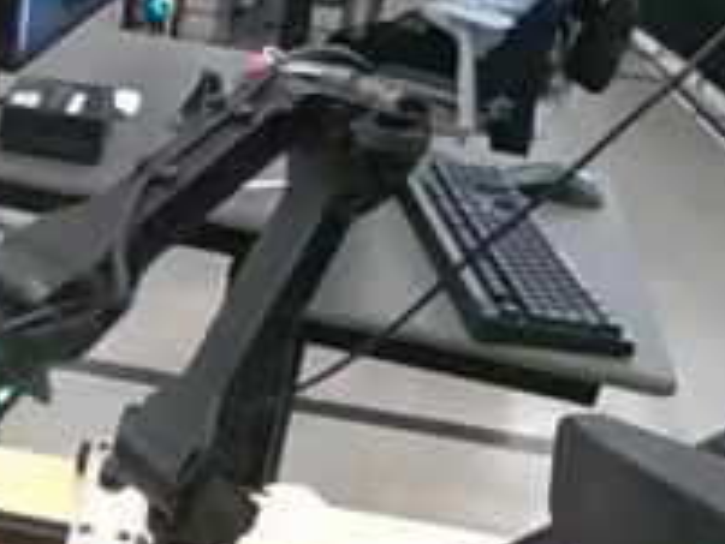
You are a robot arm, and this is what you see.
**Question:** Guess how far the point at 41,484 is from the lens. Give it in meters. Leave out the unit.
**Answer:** 0.92

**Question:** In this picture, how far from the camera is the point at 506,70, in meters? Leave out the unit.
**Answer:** 3.55

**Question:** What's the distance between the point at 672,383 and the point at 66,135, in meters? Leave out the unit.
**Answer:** 0.65

